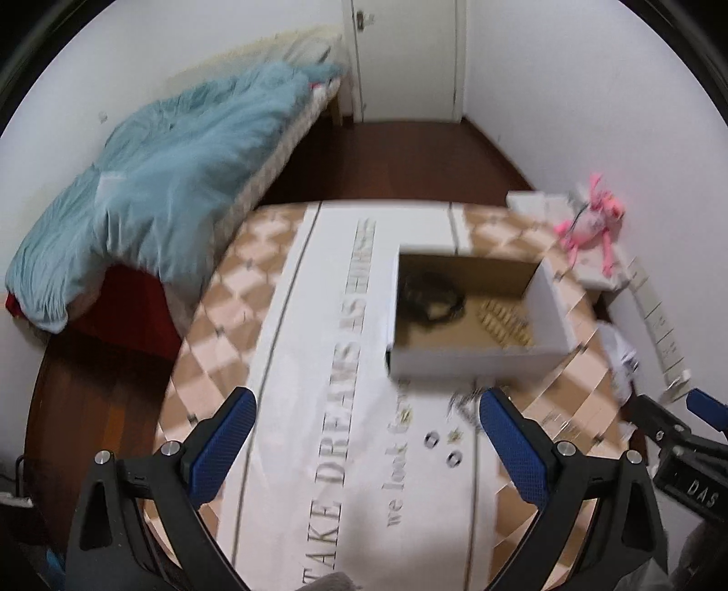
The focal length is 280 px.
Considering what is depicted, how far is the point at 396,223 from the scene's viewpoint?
16.81 inches

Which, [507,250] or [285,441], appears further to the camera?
[507,250]

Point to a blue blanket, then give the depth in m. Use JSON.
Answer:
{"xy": [150, 182], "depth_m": 0.333}

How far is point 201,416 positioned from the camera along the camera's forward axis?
0.858 feet

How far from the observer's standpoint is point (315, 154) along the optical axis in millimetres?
1619

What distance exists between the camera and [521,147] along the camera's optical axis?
1153 mm

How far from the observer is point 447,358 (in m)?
0.233

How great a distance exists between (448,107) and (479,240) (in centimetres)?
222.3

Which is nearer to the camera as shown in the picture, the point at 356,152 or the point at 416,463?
the point at 416,463

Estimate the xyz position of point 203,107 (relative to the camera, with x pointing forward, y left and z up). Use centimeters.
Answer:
(114.3, 98.6, 121.7)

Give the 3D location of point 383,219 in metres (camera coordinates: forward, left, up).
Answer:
(0.436, -0.029, 0.145)

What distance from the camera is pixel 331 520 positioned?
200mm

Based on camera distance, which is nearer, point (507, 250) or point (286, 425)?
point (286, 425)

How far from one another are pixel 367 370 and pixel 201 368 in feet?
0.674

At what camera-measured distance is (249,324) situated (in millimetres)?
331

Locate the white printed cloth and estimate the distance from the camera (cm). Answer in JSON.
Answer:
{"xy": [318, 345], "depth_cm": 31.0}

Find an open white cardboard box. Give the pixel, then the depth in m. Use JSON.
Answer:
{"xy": [473, 363], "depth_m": 0.239}

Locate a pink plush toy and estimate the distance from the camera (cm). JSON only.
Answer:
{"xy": [591, 222], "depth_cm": 63.8}

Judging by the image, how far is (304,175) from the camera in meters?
1.438

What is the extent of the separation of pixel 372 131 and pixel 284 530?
2.276 metres

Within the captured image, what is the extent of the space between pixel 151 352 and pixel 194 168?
477 mm
